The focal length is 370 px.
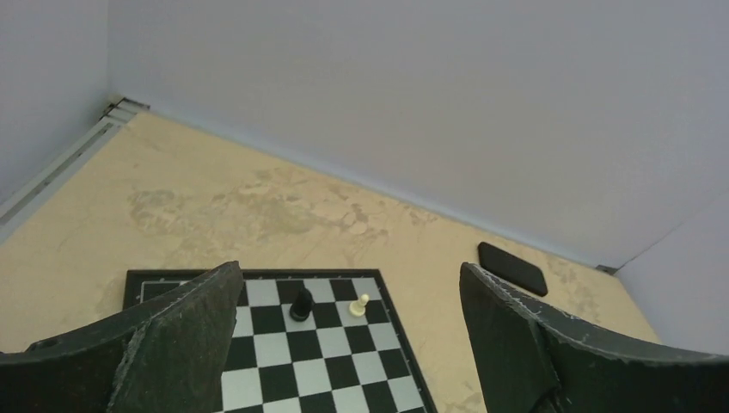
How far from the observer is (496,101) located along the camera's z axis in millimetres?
647

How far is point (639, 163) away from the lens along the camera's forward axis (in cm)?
74.1

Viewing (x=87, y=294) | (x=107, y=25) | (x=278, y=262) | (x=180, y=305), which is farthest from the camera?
(x=107, y=25)

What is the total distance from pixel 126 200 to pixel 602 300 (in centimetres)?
91.2

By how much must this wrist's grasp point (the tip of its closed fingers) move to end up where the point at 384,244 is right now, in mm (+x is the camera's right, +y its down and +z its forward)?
(32, 35, 477)

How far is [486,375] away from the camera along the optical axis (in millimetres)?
115

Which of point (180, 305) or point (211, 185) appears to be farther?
point (211, 185)

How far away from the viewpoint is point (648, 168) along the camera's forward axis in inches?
29.45

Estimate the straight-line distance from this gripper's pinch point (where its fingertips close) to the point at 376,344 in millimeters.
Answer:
333

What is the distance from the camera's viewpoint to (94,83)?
0.56 meters

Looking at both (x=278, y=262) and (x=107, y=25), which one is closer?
(x=278, y=262)

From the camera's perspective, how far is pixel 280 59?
1.948ft

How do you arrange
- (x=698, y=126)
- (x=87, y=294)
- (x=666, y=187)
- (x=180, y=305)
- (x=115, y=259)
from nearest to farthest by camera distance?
(x=180, y=305)
(x=87, y=294)
(x=115, y=259)
(x=698, y=126)
(x=666, y=187)

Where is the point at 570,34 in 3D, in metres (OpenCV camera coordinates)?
(0.317, -0.276, 0.578)

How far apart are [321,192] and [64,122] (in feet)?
1.26

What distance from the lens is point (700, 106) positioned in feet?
2.17

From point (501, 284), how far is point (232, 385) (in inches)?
12.76

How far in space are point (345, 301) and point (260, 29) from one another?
0.43 metres

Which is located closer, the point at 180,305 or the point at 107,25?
the point at 180,305

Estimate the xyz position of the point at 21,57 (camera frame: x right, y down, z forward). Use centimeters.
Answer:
(-38.5, -16.8, 40.5)

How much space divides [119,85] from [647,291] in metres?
1.19

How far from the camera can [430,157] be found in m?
0.72

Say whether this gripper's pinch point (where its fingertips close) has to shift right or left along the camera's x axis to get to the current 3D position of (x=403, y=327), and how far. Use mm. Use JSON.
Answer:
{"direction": "right", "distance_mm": 52}

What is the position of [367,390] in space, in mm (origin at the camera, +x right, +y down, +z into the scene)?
(-3, 198, 403)

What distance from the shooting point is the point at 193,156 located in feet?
1.92

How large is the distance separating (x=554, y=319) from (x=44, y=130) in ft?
2.04

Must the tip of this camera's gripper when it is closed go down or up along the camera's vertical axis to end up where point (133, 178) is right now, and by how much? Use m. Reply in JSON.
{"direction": "up", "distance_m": 0.067}
